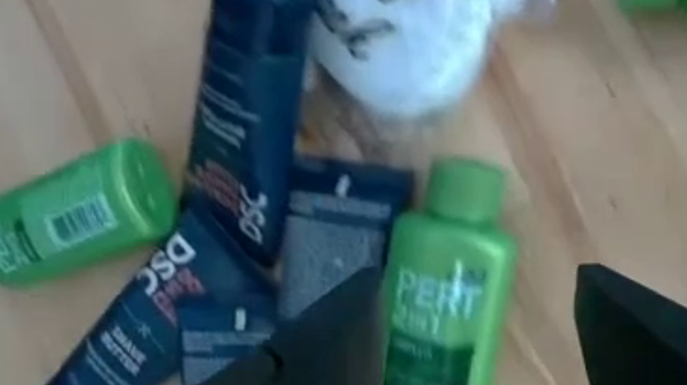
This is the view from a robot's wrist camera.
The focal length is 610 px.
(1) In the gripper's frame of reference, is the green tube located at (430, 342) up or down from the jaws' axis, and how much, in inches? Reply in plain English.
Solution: The gripper's vertical error to the green tube located at (430, 342), expressed in its own frame, is 1.8 in down.
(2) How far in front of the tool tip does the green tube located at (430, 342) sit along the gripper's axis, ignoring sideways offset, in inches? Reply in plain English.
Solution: The forward offset of the green tube located at (430, 342) from the gripper's fingertips along the gripper's axis is 1.9 in.
